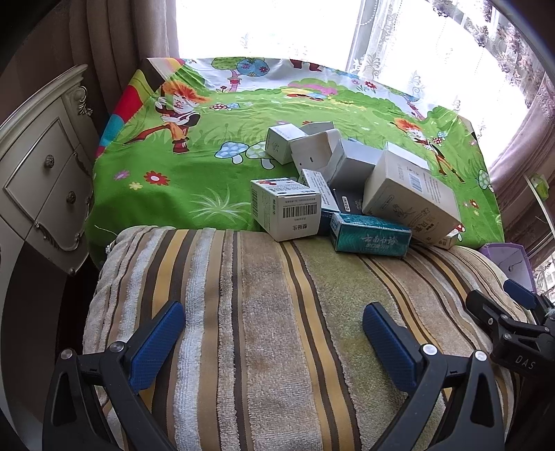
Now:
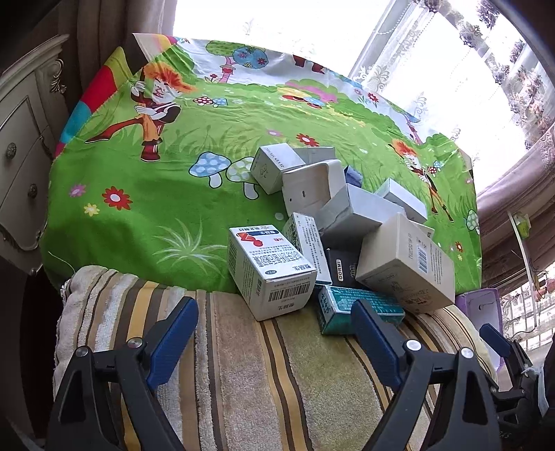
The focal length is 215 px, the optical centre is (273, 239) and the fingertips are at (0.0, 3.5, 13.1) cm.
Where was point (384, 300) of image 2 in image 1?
[390, 223]
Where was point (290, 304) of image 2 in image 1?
[304, 225]
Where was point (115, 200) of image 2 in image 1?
[155, 180]
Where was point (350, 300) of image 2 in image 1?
[357, 219]
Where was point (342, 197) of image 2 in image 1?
[338, 149]
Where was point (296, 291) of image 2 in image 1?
[306, 210]
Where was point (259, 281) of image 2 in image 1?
[273, 200]
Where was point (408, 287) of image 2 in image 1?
[409, 209]
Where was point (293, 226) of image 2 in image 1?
[303, 178]
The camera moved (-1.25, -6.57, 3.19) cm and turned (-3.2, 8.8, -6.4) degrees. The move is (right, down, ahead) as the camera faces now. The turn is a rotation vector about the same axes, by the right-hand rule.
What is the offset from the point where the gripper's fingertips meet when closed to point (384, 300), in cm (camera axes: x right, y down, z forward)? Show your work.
Match in image 1: (390, 223)
Lens distortion: too large to triangulate
Estimated depth ≈ 15.5 cm
Right of the camera ≈ 9.2 cm
Down from the camera ≈ 5.0 cm
Offset = (right, down, depth) - fingertips = (9.2, 5.0, 15.5) - (0.0, 3.5, 13.1) = (9.2, 1.5, 2.4) cm
If I closed now, would that point be between the fingertips? no
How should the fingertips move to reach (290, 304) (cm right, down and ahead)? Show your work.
Match in image 1: (304, 225)
Lens distortion: small
Without the rotation = (304, 225) rotated by (3.2, -8.8, 6.4) degrees = (273, 215)
Parallax in y = 215 - 304 = -89 px
Pixels from centre = 215 - 239 = -24 px
Depth = (focal length × move down - pixels from centre × move ahead) / parallax = (215 × (-6.57) - (-24) × 3.19) / (-89) = (-1412.55 - (-76.56)) / (-89) = -1335.99 / (-89) = 15.0 cm
Right of the camera ≈ 1.2 cm
Down from the camera ≈ 4.7 cm
Offset = (right, down, depth) - fingertips = (1.2, 4.7, 15.0) - (0.0, 3.5, 13.1) = (1.2, 1.2, 1.9) cm
If I closed now, would that point be between the fingertips? maybe
